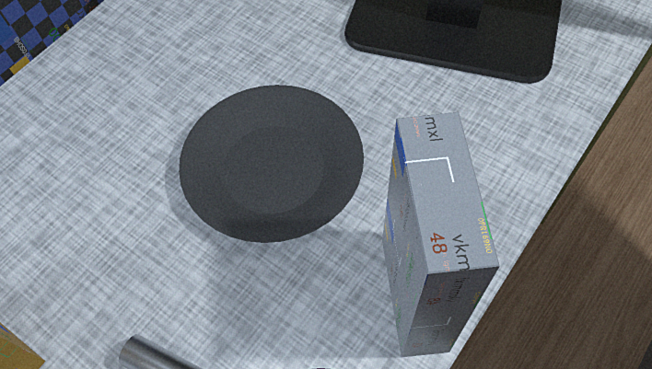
[INFO] closer to camera (the box at (x=435, y=234) vs point (x=237, y=193)): the box at (x=435, y=234)
[INFO] proximity winner point (x=294, y=112) vs point (x=386, y=259): point (x=386, y=259)
[INFO] the plate at (x=271, y=164) / the box at (x=435, y=234) distance: 0.272m
